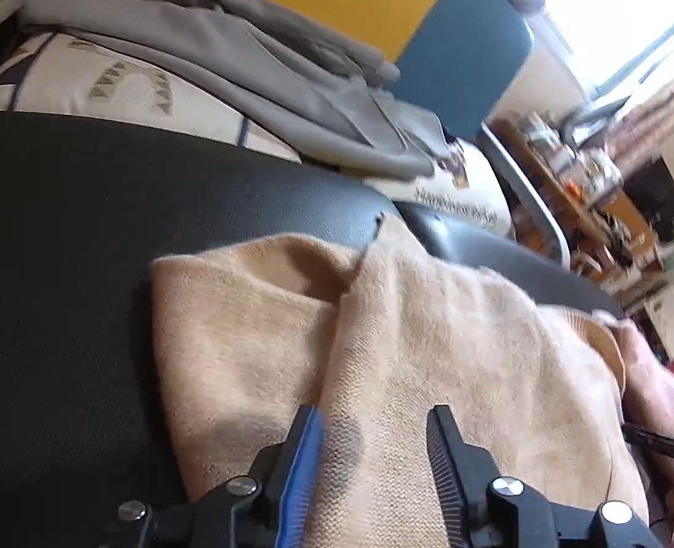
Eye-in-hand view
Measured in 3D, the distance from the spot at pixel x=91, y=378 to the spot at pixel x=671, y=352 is 3066 mm.
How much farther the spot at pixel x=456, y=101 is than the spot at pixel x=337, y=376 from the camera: 740 mm.
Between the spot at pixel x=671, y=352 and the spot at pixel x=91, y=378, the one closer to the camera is the spot at pixel x=91, y=378.
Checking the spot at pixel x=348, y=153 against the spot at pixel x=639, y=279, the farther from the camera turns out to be the spot at pixel x=639, y=279.
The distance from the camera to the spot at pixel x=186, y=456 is 117 mm.
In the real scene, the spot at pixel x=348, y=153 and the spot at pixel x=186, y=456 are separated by 529 mm, point to point.
